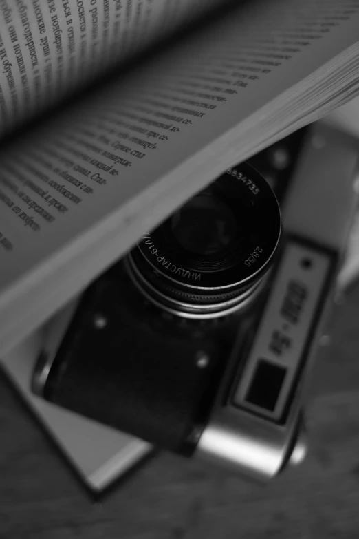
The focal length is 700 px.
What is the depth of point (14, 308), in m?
0.17
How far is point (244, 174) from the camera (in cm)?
22.1
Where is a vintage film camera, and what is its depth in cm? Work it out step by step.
Location: (203, 329)
Edges: (117, 428), (349, 172)
Span in the image = sqrt((349 - 117)^2 + (428 - 172)^2) = 345 px
True span: about 11.4 cm
Distance = focal length * true span / span in the image = 700 * 11.4 / 345 = 23.1 cm
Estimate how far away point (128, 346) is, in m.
0.24
